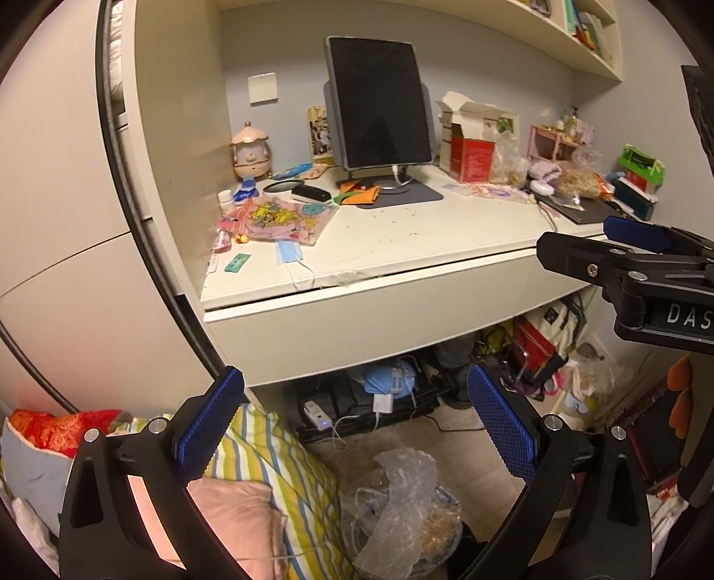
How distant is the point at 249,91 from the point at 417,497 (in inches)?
44.06

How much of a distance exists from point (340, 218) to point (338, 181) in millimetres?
222

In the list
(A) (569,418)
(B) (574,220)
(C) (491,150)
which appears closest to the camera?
(B) (574,220)

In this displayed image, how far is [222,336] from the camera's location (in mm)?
355

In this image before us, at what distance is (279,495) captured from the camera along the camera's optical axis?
40.6 centimetres

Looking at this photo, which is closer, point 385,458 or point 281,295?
point 281,295

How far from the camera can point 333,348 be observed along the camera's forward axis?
16.95 inches

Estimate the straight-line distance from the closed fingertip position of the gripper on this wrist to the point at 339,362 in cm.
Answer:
34.1

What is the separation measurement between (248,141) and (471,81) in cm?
81.5

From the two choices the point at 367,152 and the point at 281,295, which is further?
the point at 367,152

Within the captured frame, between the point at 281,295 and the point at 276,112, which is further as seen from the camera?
the point at 276,112

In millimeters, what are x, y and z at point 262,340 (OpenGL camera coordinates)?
(-135, -75, -381)

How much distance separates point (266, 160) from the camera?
705mm

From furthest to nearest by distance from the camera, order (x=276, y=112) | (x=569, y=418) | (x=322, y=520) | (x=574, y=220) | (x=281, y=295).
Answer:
(x=569, y=418)
(x=276, y=112)
(x=574, y=220)
(x=322, y=520)
(x=281, y=295)

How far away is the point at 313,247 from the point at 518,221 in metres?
0.425

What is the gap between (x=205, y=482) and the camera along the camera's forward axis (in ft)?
1.144

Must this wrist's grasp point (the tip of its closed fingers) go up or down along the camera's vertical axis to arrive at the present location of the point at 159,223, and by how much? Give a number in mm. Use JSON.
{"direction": "up", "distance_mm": 112}

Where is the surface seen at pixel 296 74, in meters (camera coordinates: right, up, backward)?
(-0.174, 0.640, -0.618)

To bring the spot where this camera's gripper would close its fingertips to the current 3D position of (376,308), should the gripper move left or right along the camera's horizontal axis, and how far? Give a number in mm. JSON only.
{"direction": "right", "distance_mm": 32}

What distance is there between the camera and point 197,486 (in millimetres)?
326

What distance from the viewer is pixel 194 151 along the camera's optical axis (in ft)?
1.167

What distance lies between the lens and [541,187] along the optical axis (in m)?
0.571

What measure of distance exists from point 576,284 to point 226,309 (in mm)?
823

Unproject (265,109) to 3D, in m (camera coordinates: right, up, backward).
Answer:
(-0.268, 0.541, -0.666)

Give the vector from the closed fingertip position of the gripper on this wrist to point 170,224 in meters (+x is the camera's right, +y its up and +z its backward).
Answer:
(-0.220, 0.112, -0.137)

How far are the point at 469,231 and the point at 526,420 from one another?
44.2cm

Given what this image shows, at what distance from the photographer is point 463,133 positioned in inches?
22.86
